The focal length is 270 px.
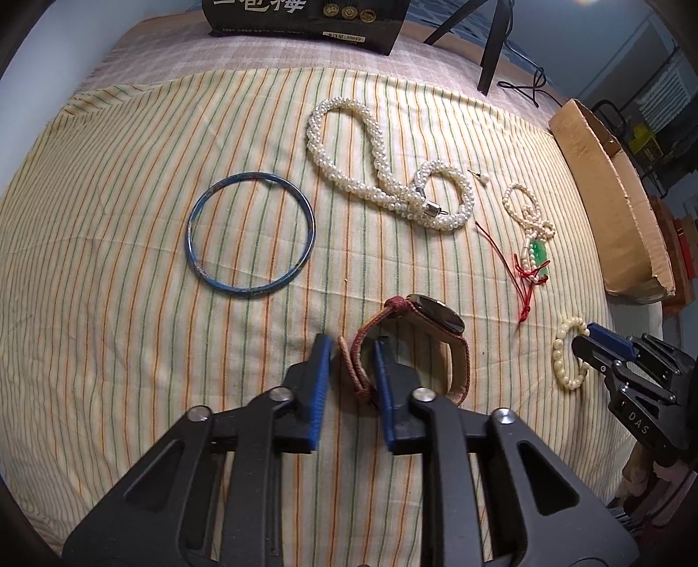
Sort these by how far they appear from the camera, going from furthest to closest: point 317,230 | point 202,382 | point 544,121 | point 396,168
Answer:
point 544,121 > point 396,168 > point 317,230 > point 202,382

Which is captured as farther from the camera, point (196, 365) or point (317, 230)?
point (317, 230)

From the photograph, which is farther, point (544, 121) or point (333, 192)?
point (544, 121)

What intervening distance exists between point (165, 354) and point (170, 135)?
0.144m

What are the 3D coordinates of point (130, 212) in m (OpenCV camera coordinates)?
(-0.129, -0.037, 0.117)

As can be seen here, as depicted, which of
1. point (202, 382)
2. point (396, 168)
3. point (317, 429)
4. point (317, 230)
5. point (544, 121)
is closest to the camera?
point (317, 429)

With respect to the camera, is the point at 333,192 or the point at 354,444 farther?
the point at 333,192

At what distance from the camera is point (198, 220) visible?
0.414ft

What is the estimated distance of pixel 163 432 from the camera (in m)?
0.090

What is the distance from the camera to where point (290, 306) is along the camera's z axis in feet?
0.405

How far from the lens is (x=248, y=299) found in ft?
0.394

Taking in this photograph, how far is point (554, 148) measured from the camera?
24.0cm

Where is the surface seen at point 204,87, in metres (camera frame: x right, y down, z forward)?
(-0.117, -0.152, 0.155)

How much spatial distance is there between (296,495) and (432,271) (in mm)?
139

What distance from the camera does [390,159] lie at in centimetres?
16.4

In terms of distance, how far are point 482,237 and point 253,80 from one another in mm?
213

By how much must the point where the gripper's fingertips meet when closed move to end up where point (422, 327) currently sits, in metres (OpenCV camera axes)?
(0.034, -0.010, -0.010)

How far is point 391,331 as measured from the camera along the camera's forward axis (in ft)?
0.424

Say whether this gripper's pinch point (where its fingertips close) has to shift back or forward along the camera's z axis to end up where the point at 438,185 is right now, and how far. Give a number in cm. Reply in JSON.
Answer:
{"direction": "forward", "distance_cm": 3.6}

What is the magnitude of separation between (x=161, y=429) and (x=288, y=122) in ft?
0.648

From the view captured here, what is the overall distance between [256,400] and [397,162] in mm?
157

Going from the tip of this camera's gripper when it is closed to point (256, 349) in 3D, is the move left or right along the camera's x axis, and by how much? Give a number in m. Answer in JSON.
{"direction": "left", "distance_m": 0.042}

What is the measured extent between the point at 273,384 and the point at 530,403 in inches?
6.17

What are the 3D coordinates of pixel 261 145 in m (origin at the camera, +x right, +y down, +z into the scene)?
(-0.055, -0.082, 0.149)

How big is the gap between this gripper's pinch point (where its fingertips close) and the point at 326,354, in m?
0.028

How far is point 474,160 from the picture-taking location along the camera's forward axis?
0.602ft

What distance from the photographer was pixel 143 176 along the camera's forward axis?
0.409 feet
